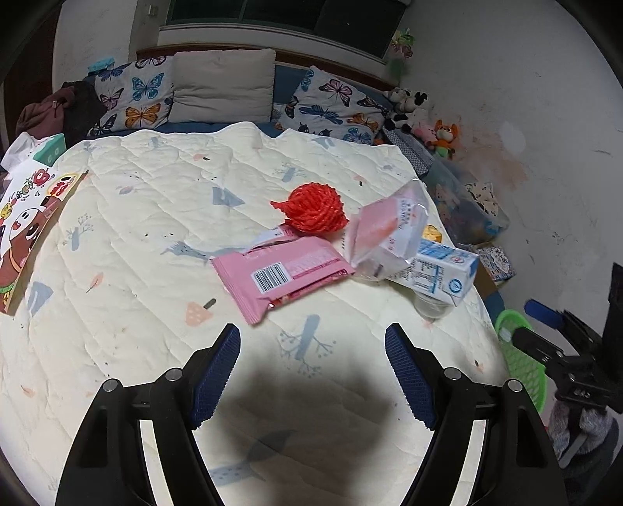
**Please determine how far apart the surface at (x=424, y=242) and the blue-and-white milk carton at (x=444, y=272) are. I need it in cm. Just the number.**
6.4

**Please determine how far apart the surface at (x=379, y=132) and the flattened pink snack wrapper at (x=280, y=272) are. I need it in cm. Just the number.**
152.9

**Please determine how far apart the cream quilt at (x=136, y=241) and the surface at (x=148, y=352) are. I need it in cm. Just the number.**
12.4

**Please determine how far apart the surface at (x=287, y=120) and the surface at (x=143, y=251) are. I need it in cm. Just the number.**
128.4

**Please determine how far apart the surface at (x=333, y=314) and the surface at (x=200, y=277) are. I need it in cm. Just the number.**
13.4

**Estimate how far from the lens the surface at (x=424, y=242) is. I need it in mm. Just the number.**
259

